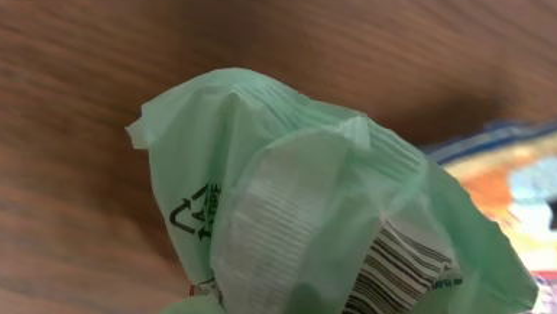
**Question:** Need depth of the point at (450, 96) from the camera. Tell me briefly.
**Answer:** The range from the camera to the point at (450, 96) is 260 millimeters.

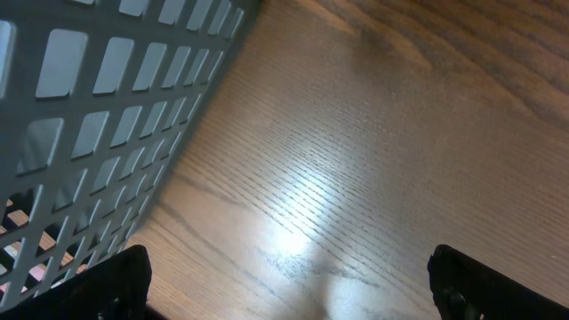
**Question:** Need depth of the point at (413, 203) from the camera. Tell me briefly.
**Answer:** The range from the camera to the point at (413, 203) is 236 millimeters.

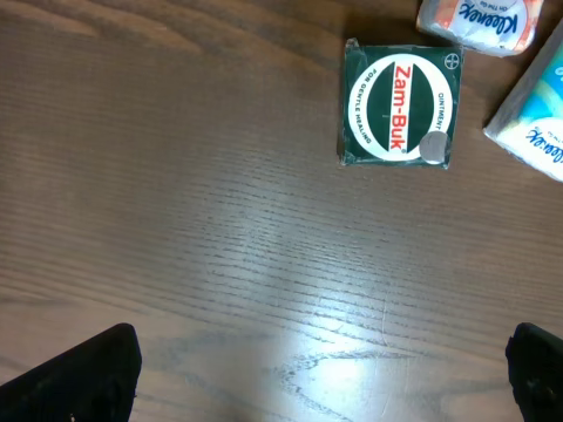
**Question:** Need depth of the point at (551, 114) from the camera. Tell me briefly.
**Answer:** The range from the camera to the point at (551, 114) is 179 millimeters.

